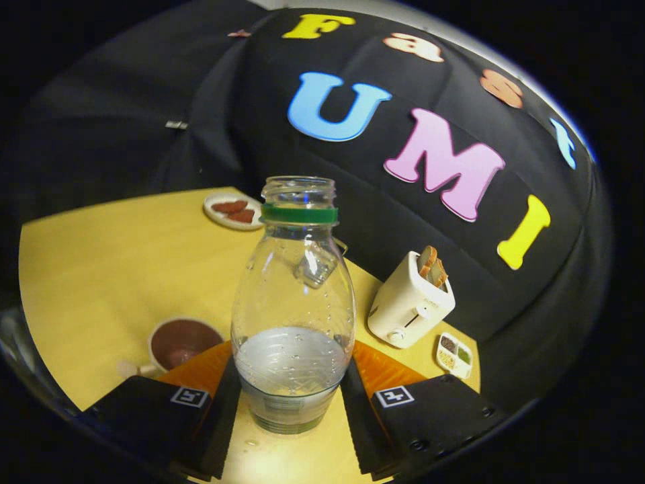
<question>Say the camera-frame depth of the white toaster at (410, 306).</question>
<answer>0.348 m</answer>
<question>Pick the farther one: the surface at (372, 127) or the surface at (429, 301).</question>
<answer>The surface at (372, 127)</answer>
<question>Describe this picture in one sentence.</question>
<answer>A gripper holds a clear bottle partly filled with liquid over a yellow table with a toaster, a mug and small dishes, in front of a black cloth with colourful letters.</answer>
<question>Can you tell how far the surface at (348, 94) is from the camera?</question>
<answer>0.575 m</answer>
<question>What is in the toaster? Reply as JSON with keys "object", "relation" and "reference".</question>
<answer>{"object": "bread slices", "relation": "in", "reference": "toaster"}</answer>
